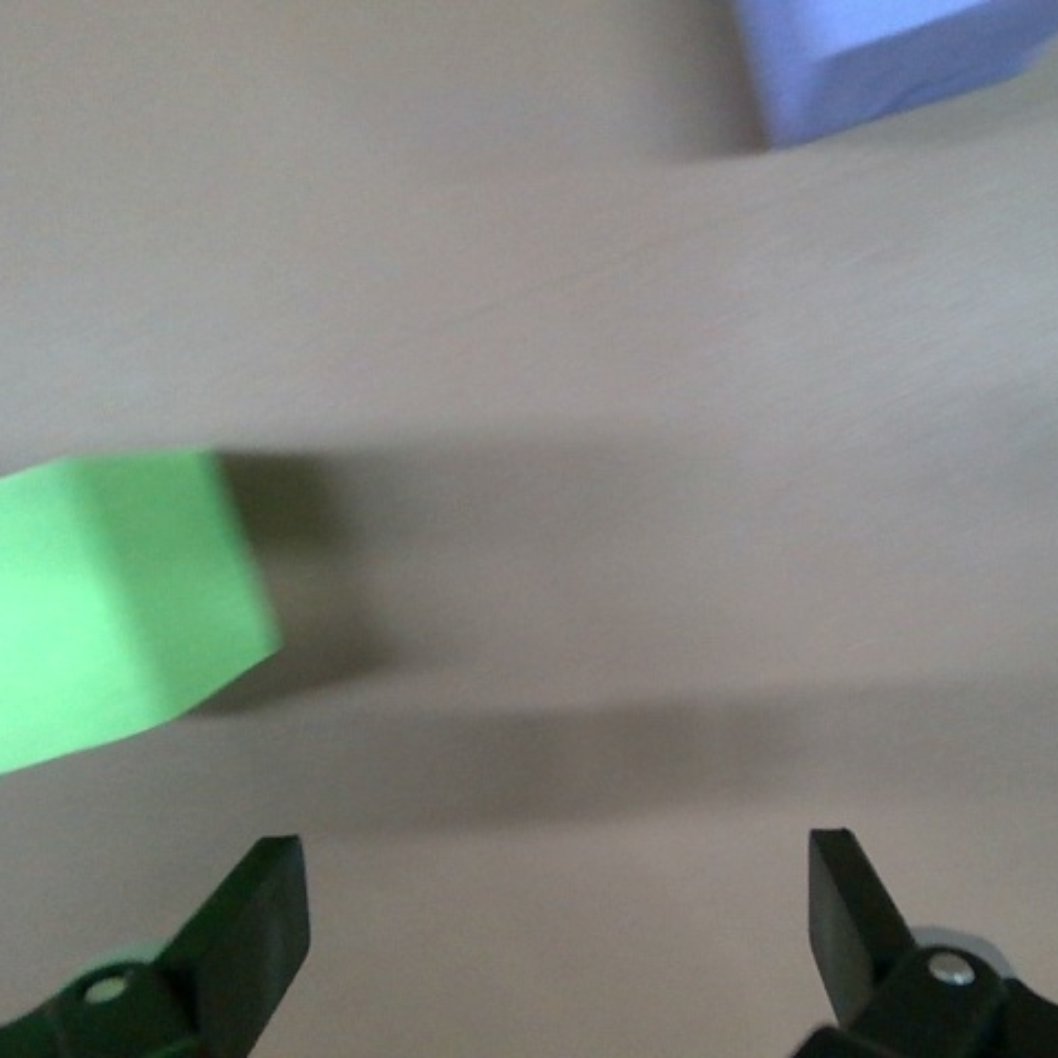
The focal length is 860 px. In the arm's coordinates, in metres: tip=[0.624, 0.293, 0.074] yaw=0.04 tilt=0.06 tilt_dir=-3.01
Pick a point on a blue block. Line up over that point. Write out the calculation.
Blue block: at (836, 65)
Where the gripper would land: (592, 711)
Offset right in the image: about 0.056 m
Offset up in the image: about 0.151 m
Image right, in the arm's axes = (cos(yaw), sin(yaw)) = (cos(0.04), sin(0.04)) = (0.999, 0.040)
Image up, in the arm's axes = (-sin(yaw), cos(yaw)) = (-0.040, 0.999)
Move = offset right * image right + offset up * image up = 0.056 * (0.999, 0.040) + 0.151 * (-0.040, 0.999) = (0.050, 0.153) m
Target = tip + move = (0.624, 0.293) + (0.050, 0.153) = (0.674, 0.446) m
Length of the move = sqrt(0.050^2 + 0.153^2) = 0.161 m
Lined up before moving (within 0.02 m)? 0.161 >= 0.02, so no
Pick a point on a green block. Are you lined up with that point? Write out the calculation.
Green block: at (87, 596)
Where the gripper would land: (592, 711)
Offset right in the image: about -0.098 m
Offset up in the image: about 0.046 m
Image right, in the arm's axes = (cos(yaw), sin(yaw)) = (cos(0.04), sin(0.04)) = (0.999, 0.040)
Image up, in the arm's axes = (-sin(yaw), cos(yaw)) = (-0.040, 0.999)
Move = offset right * image right + offset up * image up = -0.098 * (0.999, 0.040) + 0.046 * (-0.040, 0.999) = (-0.100, 0.042) m
Target = tip + move = (0.624, 0.293) + (-0.100, 0.042) = (0.524, 0.335) m
Length of the move = sqrt((-0.100)^2 + 0.042^2) = 0.108 m
Lined up (within 0.02 m)? 0.108 >= 0.02, so no
